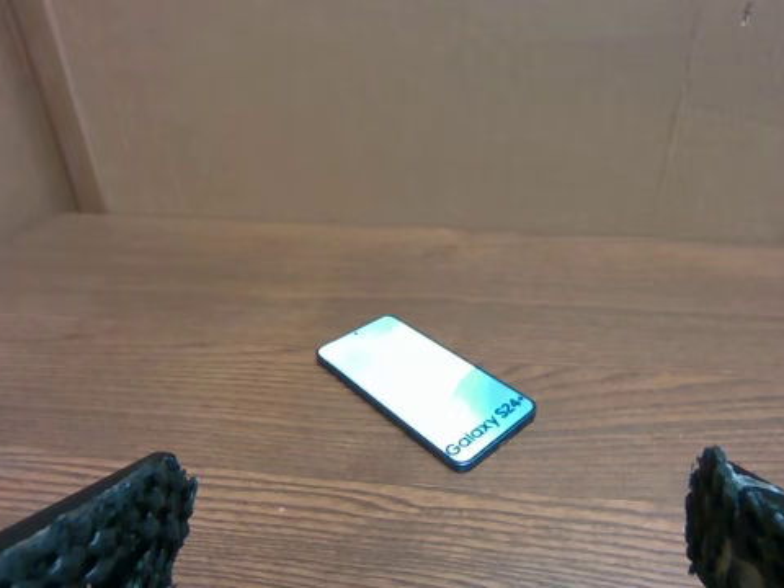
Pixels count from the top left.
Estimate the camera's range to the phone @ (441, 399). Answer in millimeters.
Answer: 355 mm
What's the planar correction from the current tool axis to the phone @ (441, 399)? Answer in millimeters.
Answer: 3 mm left, 147 mm down
